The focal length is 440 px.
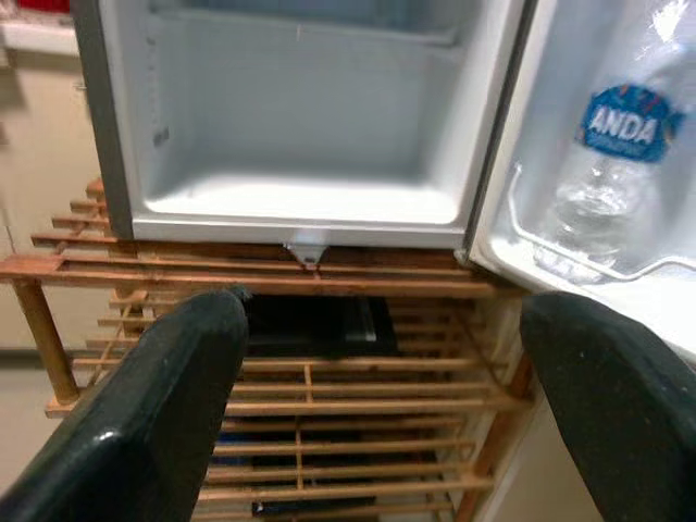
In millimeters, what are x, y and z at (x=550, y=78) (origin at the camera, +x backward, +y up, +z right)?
(-365, 151, 165)

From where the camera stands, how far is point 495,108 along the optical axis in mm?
405

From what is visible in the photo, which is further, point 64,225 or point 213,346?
point 64,225

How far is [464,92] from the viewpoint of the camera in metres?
0.487

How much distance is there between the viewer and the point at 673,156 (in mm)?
324

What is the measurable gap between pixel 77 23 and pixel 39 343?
314 millimetres

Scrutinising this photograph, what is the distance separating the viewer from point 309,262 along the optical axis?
47.8 cm

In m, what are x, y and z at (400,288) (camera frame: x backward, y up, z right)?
(-0.461, -0.030, 0.051)

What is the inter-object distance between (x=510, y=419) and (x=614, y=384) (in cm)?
62.6

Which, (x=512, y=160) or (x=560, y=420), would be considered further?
(x=512, y=160)

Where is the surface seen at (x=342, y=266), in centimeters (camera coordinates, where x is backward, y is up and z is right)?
(-48.3, -0.7, -1.1)

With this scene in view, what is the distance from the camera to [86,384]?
0.553 m

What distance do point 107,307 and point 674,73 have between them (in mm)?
1032

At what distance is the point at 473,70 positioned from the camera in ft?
1.516

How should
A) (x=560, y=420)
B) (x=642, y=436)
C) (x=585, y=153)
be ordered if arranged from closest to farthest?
(x=642, y=436) < (x=560, y=420) < (x=585, y=153)

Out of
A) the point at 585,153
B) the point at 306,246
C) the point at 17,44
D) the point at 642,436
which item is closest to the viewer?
the point at 642,436

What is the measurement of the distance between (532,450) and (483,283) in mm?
347

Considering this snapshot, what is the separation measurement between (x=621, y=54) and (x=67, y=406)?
25.39 inches

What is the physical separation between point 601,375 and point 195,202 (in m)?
0.486

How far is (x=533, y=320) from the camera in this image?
9.5 cm

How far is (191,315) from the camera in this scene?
0.255 feet

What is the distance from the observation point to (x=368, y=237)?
500 mm

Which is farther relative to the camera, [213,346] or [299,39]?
[299,39]
